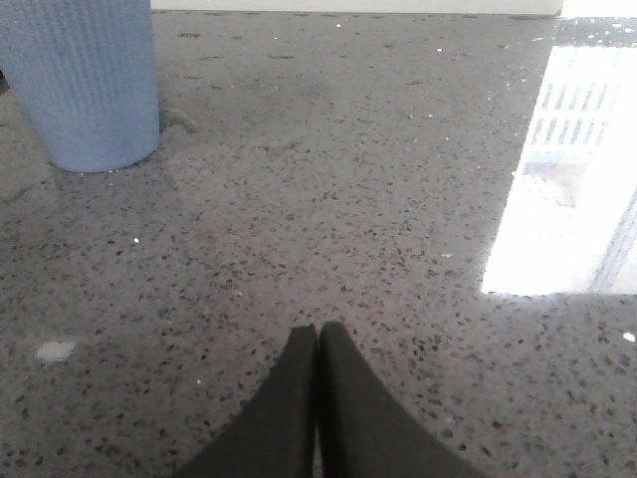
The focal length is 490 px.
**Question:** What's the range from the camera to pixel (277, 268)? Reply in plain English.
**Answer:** From the lens, pixel (277, 268) is about 19.3 cm away.

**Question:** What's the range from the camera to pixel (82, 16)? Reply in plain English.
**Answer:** From the lens, pixel (82, 16) is about 20.0 cm away.

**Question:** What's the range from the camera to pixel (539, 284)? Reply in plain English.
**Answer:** From the lens, pixel (539, 284) is about 18.9 cm away.

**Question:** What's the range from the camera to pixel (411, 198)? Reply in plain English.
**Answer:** From the lens, pixel (411, 198) is about 23.5 cm away.

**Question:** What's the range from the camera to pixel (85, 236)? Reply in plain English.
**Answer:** From the lens, pixel (85, 236) is about 20.7 cm away.

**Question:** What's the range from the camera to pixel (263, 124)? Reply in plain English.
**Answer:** From the lens, pixel (263, 124) is about 29.6 cm away.

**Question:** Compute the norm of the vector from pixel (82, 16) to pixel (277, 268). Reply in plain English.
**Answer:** The 3D distance between pixel (82, 16) and pixel (277, 268) comes to 13.0 cm.

